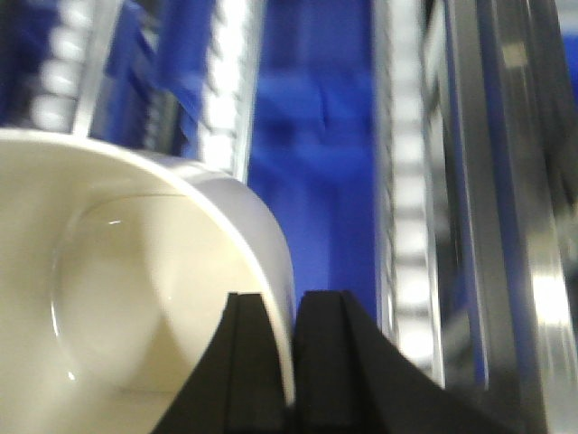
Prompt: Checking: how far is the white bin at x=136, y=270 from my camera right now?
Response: 16.9 centimetres

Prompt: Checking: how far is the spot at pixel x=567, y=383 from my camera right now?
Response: 28.1 centimetres

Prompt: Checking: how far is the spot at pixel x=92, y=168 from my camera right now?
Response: 14.0 centimetres

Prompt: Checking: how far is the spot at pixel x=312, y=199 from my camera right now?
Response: 86.2 centimetres

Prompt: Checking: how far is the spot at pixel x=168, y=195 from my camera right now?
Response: 16.3 centimetres

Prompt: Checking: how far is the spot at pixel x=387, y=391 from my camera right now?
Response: 7.2 centimetres

